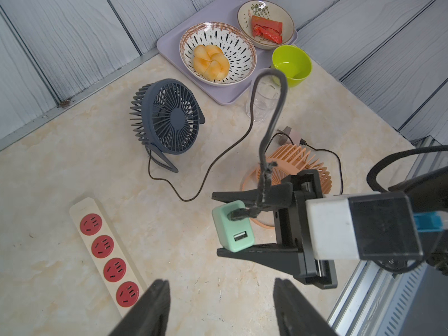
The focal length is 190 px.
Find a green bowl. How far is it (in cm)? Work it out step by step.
Position in the image: (291, 60)
Edges: (277, 47), (304, 78)
Size in the image = sqrt((304 - 277)^2 + (78 - 47)^2) = 41 px
Real size: about 10.9 cm
Distance = focal length * real size / size in the image = 190 * 10.9 / 41 = 50.5 cm
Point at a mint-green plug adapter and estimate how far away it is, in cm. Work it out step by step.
Position in the image: (235, 232)
Edges: (217, 232), (250, 221)
Size in the image = sqrt((250 - 217)^2 + (232 - 221)^2) = 35 px
Real size: about 3.3 cm
Distance = focal length * real size / size in the image = 190 * 3.3 / 35 = 17.9 cm
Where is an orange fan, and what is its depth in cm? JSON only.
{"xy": [291, 155], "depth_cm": 32.5}
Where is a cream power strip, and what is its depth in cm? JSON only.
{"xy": [123, 280], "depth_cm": 32.8}
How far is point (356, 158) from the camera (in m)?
0.498
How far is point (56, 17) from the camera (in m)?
0.347
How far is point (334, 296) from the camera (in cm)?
39.0
